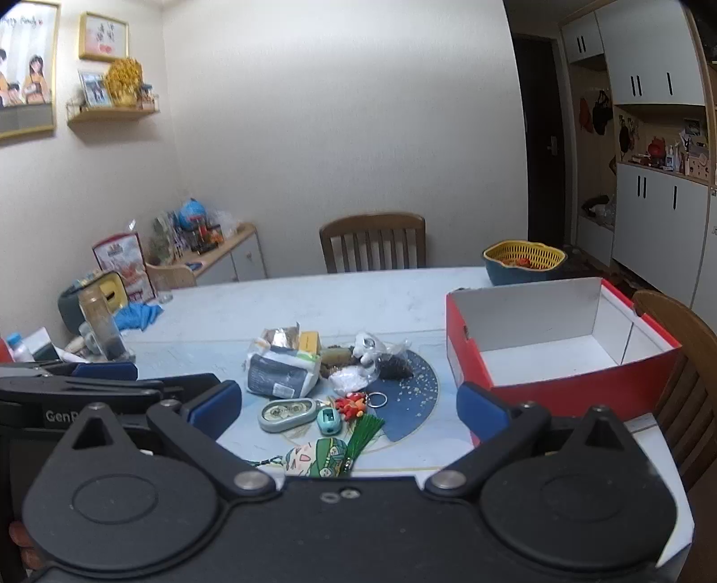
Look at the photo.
How far away from the viewer does the empty red box at 560,386 sit? (in centimetres) Format: JSON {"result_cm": 27.4}
Estimate the camera's range to the teal sharpener at 330,422. (in centimetres) Format: JSON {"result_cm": 39.9}
Guess how far the red keychain at 354,402 is from the lens. (in centimetres) Format: JSON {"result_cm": 43.0}
how far is the empty red box at 560,386 from the grey-white packet at 285,375 in real life
(in centimetres) Format: JSON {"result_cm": 36.0}
Camera-to-green tape dispenser at 289,415 range? (in centimetres) Format: JSON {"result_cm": 42.6}
How much farther into the scene does the grey-white packet at 285,375 lie than the green tasselled doll charm at 323,458? (in centimetres) Format: JSON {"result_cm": 15.5}
is the spot at pixel 70,307 nearer to camera compared to the spot at pixel 246,397
Format: JSON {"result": false}
What's the depth of the spot at pixel 546,391 in this frame? (in centimetres) Format: JSON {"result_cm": 27.8}
